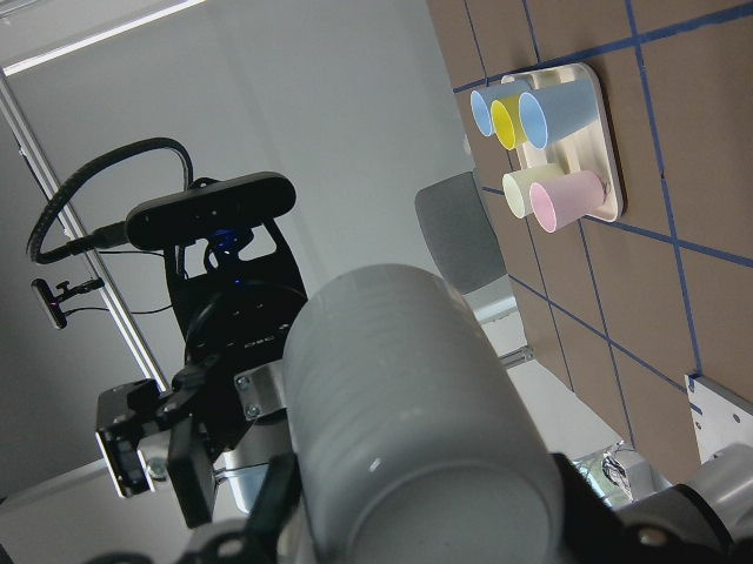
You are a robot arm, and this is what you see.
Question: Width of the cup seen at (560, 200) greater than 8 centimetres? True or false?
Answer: False.

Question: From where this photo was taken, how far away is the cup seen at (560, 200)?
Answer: 75.6 centimetres.

